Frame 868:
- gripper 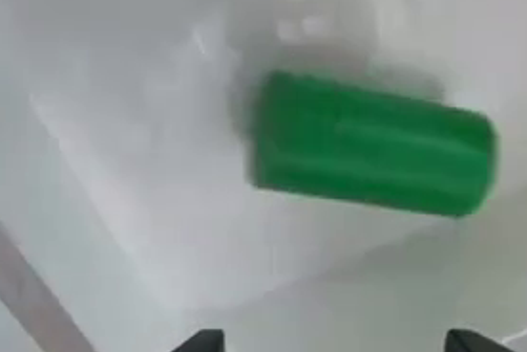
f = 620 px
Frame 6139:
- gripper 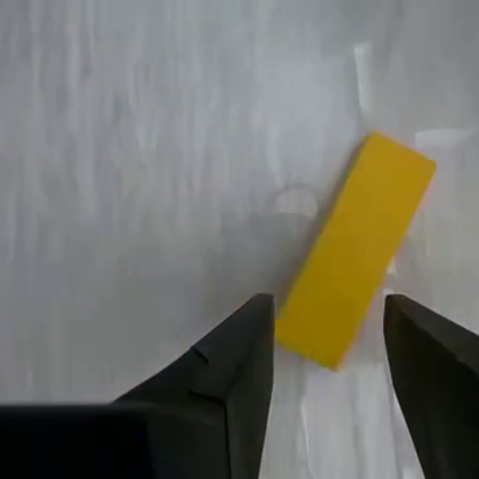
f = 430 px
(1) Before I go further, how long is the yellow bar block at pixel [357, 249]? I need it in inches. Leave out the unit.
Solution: 3.0
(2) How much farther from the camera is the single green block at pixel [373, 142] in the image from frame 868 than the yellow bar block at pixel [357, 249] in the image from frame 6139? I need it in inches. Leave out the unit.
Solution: 1.1
